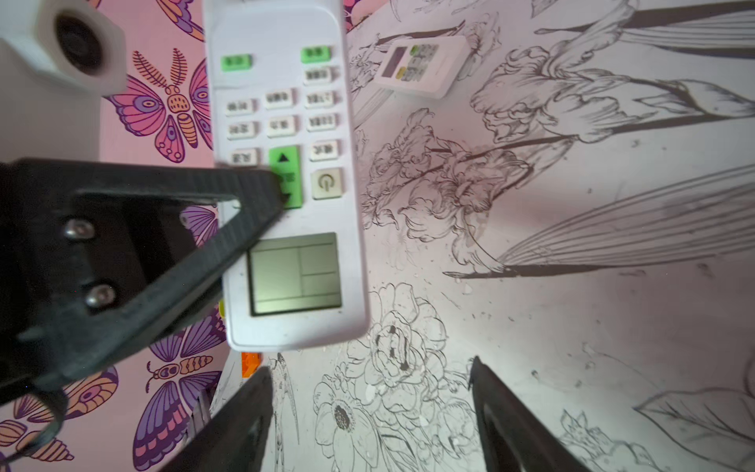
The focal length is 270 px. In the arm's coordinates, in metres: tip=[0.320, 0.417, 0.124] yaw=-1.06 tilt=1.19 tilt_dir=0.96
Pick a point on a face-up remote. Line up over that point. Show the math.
Face-up remote: at (295, 287)
Spot straight below the gripper: (500, 385)
Error right in the picture ≈ -0.009 m
Error up in the picture ≈ 0.028 m
Picture right, in the arm's axes = (cos(yaw), sin(yaw)) = (cos(-1.06), sin(-1.06)) = (0.489, -0.872)
Picture up, in the arm's axes = (-sin(yaw), cos(yaw)) = (0.872, 0.489)
Move = error right × picture right + error up × picture up = -0.009 × (0.489, -0.872) + 0.028 × (0.872, 0.489) = (0.020, 0.022) m
Goal = tip + move = (0.320, 0.417) + (0.020, 0.022) = (0.340, 0.439) m
Distance to move = √(0.020² + 0.022²) = 0.030 m
Lined up before the move (within 0.02 m)? 0.030 ≥ 0.02, so no
